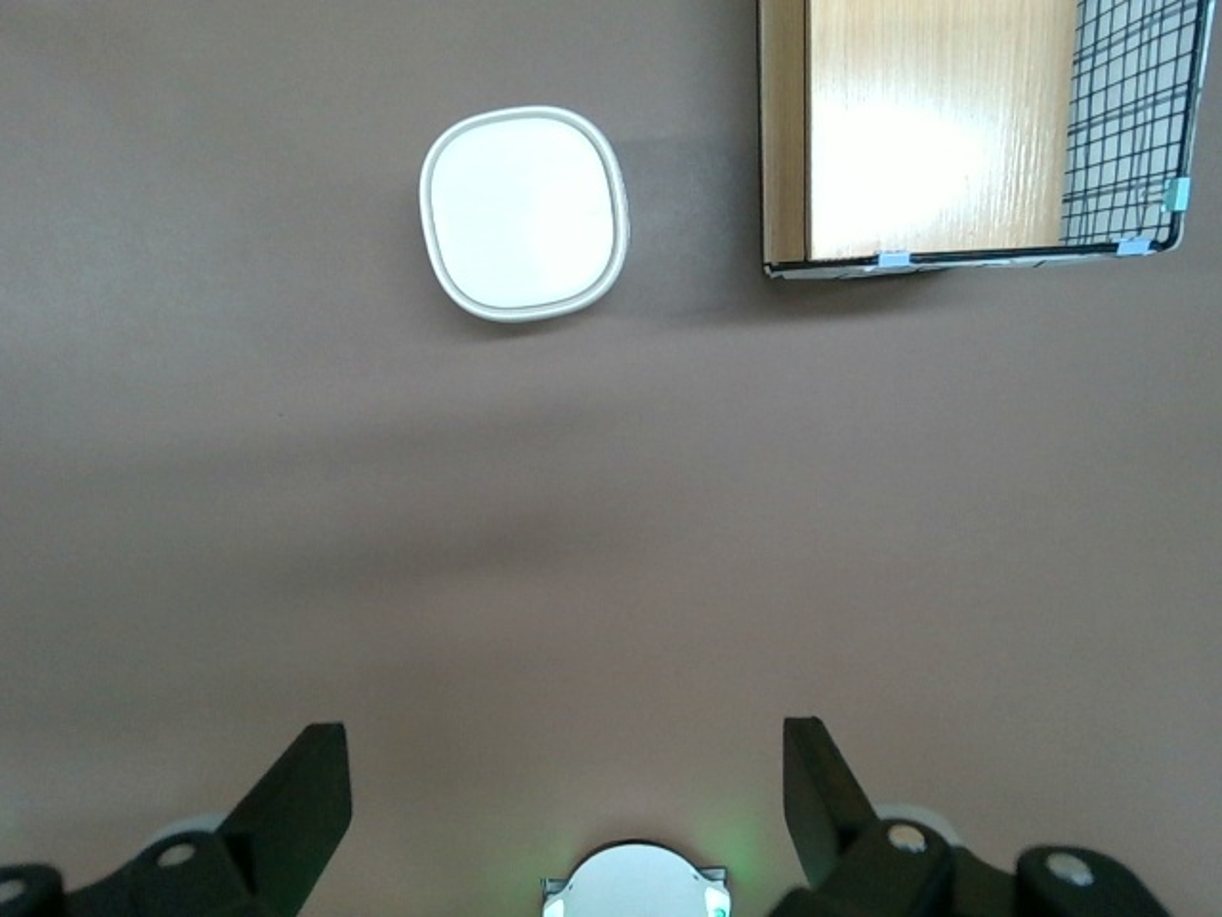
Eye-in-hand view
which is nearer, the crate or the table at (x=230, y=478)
The crate
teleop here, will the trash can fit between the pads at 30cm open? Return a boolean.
True
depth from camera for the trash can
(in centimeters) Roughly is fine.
Approximately 47cm
